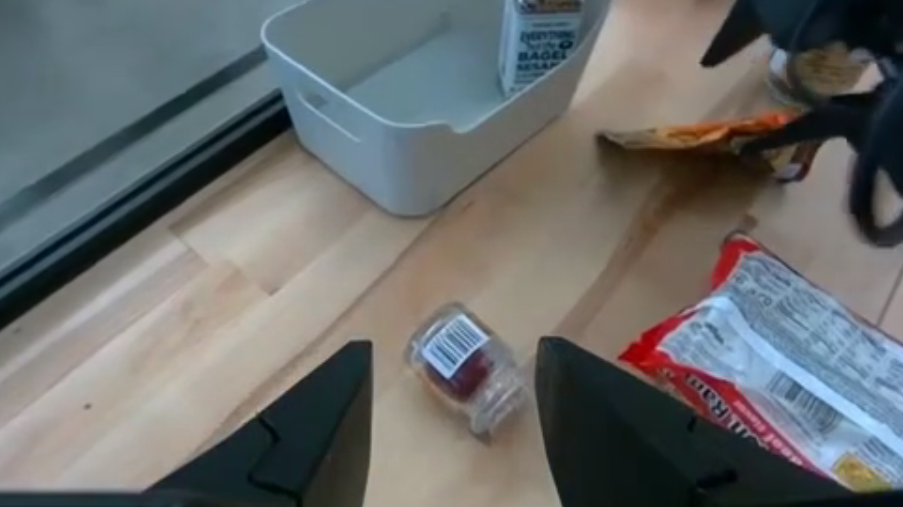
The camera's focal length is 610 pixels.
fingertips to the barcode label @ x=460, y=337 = 6.8 inches.
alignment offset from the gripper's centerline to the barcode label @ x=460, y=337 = Right: 0.7 inches and down: 2.9 inches.
